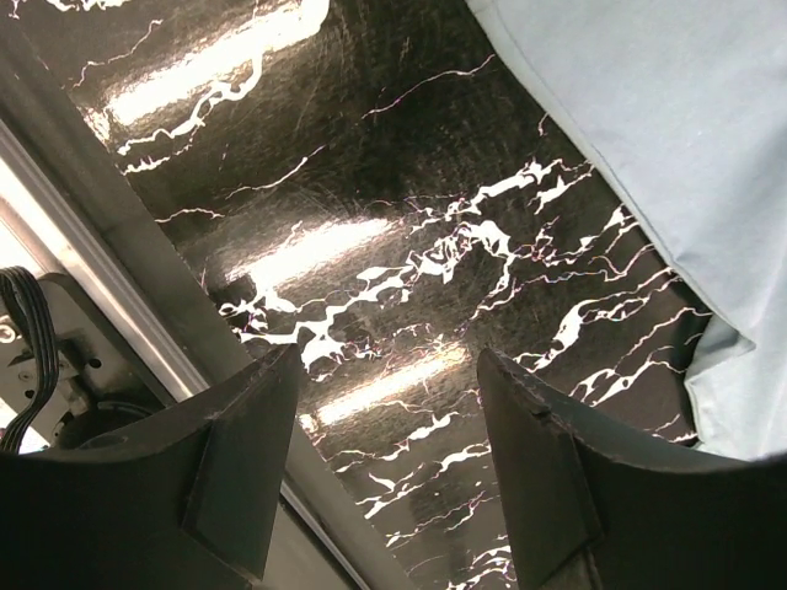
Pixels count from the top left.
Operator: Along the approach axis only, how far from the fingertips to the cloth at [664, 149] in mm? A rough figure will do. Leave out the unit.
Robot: 143
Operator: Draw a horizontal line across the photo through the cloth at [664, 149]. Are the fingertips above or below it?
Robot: below
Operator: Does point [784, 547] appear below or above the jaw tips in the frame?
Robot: below
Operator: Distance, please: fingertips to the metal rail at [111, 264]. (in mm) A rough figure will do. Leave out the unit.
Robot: 177
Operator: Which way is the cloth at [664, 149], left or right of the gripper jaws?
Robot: right
